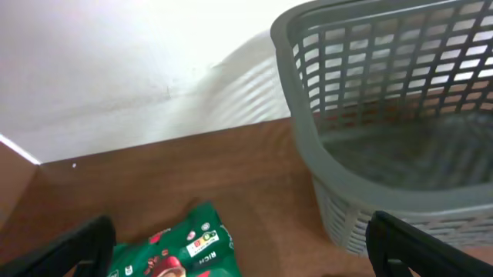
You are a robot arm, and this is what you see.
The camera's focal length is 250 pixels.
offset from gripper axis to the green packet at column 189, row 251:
8.3 centimetres left, then 23.3 centimetres down.
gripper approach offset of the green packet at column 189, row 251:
18.1 centimetres.
